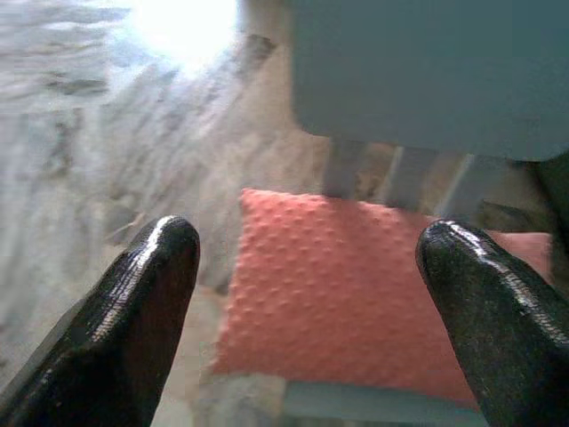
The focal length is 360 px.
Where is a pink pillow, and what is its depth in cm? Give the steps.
Position in the image: (331, 304)
Edges: (343, 382), (365, 203)
Span in the image = √((365 − 343)² + (382 − 203)²) = 180 px
True span ≈ 21.9 cm
Distance = focal length × true span ÷ span in the image = 360 × 21.9 ÷ 180 = 43.8 cm
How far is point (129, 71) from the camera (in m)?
1.137
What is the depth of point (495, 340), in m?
0.070
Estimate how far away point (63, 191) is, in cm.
90.2
